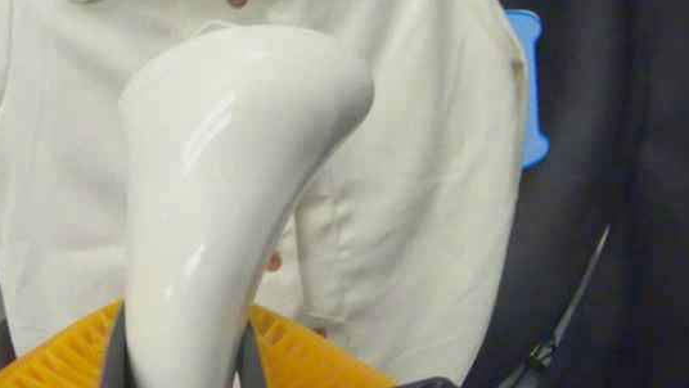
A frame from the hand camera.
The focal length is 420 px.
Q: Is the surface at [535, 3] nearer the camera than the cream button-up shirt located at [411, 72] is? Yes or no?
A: no
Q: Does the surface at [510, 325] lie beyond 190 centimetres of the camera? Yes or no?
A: no
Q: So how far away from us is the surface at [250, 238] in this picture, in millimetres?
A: 117
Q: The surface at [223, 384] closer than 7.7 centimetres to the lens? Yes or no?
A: no
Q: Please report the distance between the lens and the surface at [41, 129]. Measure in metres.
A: 0.222
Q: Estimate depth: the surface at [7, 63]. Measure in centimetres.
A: 21.1
